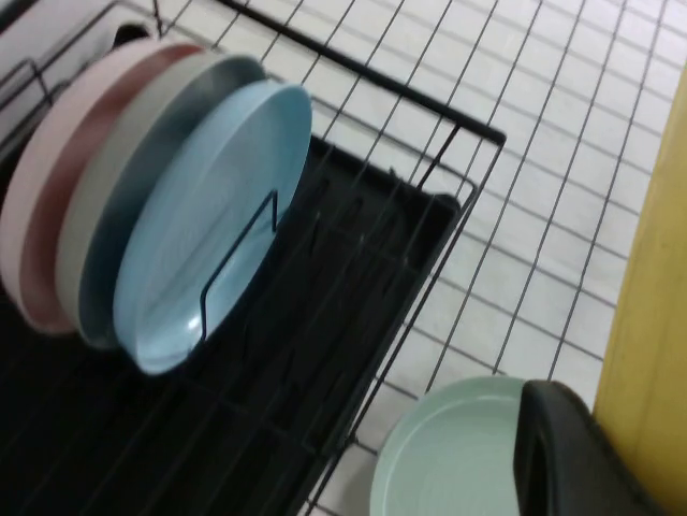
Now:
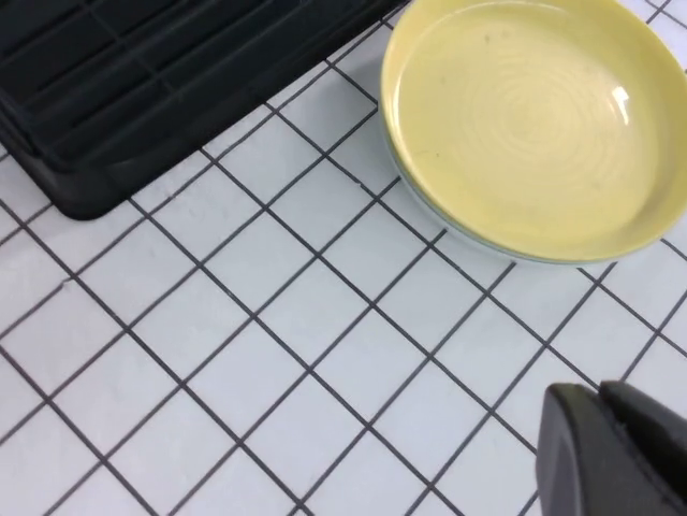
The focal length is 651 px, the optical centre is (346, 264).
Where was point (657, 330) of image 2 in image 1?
out of view
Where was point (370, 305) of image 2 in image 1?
out of view
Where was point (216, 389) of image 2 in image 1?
out of view
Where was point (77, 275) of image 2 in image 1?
out of view
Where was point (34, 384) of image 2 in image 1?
out of view
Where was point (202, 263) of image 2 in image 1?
out of view
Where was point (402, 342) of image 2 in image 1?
out of view
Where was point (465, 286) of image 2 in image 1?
out of view
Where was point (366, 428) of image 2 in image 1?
out of view
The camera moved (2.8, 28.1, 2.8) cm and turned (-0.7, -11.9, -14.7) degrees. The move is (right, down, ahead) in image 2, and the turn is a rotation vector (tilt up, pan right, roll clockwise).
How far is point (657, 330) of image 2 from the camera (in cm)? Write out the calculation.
Match in image 1: out of view, so can't triangulate
Depth ~ 40.8 cm
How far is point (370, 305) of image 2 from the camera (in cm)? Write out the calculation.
Match in image 1: out of view, so can't triangulate
Depth ~ 39.4 cm
